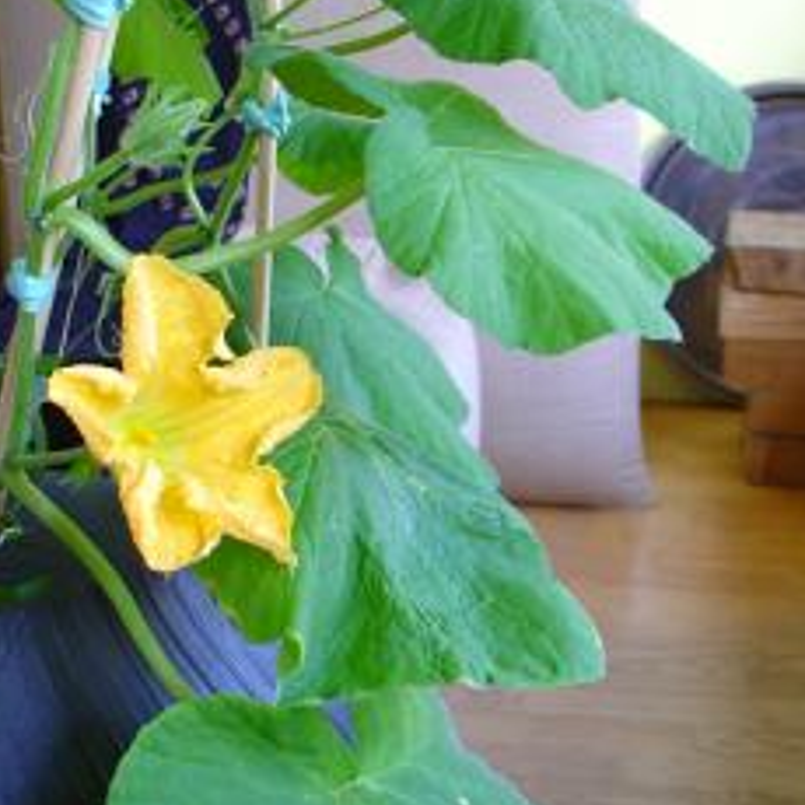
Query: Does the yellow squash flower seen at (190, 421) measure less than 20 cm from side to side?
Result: yes
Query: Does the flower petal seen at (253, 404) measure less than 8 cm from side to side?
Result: yes
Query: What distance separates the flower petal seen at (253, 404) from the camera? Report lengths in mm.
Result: Estimated at 1061 mm.
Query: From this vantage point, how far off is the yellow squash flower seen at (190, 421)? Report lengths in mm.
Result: 1061 mm.
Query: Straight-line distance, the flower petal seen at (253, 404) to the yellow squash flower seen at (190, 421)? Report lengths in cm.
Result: It comes to 2.7 cm.
